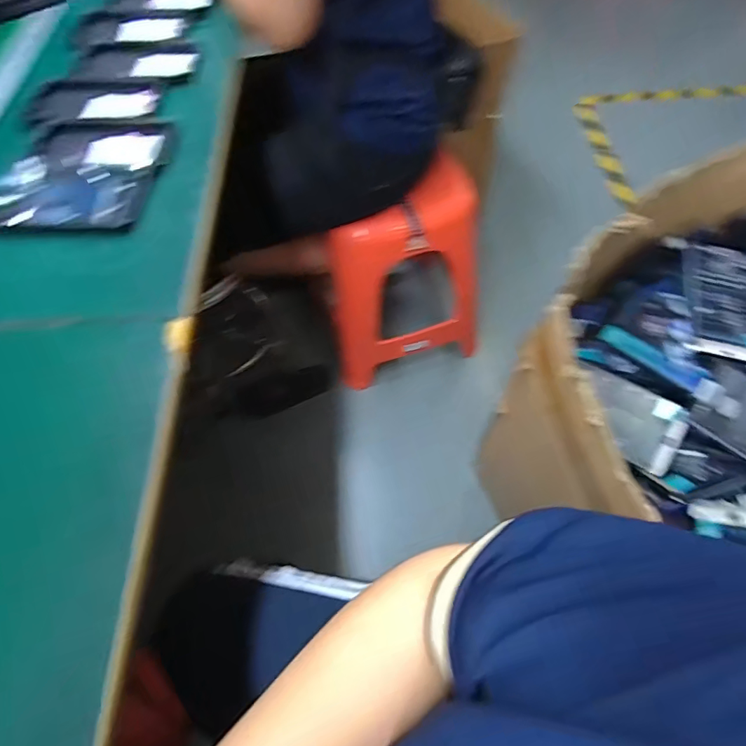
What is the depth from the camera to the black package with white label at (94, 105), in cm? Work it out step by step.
Opposite edges: (29, 106), (161, 98)
True span parallel to the image plane ≈ 16.7 cm
Span in pixels = sqrt((161 - 29)^2 + (106 - 98)^2) = 132 px
Focal length ≈ 480 px
Distance from the camera = focal length * true span / span in pixels = 480 * 16.7 / 132 = 60.7 cm
